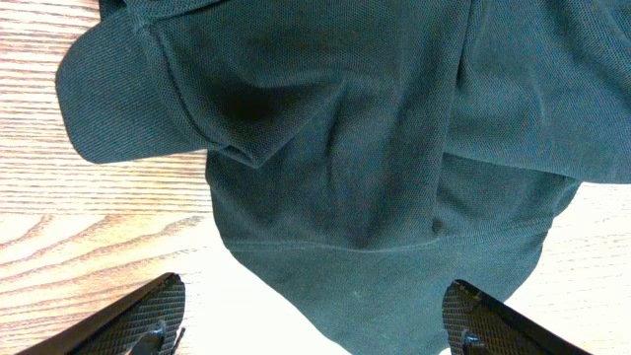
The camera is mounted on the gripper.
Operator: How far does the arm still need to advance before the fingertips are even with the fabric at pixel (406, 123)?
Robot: 2.8 in.
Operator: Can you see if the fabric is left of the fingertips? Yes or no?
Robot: No.
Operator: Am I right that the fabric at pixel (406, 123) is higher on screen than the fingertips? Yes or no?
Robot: Yes.
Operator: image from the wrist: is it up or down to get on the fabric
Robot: Up.
